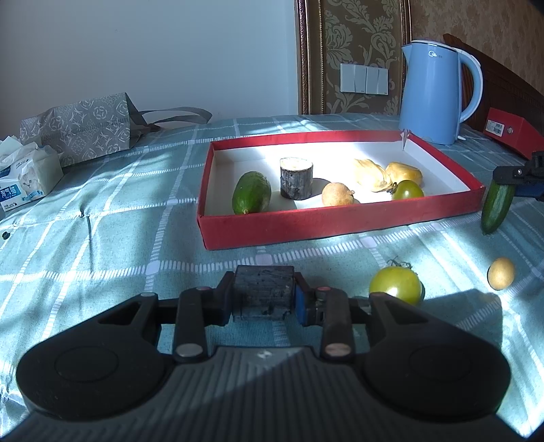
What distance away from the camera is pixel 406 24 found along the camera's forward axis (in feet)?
1.796

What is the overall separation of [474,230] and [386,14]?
741 millimetres

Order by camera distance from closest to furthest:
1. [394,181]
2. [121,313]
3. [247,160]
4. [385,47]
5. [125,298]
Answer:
[121,313] < [125,298] < [394,181] < [247,160] < [385,47]

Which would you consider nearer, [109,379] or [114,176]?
[109,379]

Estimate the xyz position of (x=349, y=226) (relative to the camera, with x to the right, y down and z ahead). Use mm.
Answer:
(71, 9, 204)

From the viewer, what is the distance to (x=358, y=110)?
70.0 centimetres

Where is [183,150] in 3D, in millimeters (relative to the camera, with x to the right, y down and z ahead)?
(-141, -114, 416)

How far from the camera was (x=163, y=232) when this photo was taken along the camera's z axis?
22.0cm

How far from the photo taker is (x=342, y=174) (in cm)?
29.9

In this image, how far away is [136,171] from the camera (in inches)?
13.92

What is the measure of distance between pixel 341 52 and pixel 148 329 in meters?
0.774

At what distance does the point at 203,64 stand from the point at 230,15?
0.549 ft

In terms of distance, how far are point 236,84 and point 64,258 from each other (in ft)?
2.042

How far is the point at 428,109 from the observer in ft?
1.398

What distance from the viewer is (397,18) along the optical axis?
54.2cm

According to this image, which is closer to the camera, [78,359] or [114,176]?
[78,359]

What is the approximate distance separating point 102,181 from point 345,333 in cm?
39.5

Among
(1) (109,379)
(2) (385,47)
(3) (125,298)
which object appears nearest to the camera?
(1) (109,379)

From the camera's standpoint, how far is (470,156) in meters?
0.388

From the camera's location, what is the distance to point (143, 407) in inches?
1.46

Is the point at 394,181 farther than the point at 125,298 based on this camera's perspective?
Yes

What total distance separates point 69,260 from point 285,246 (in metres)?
0.209

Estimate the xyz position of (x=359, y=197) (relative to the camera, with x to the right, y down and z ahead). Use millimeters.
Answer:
(101, -19, 257)
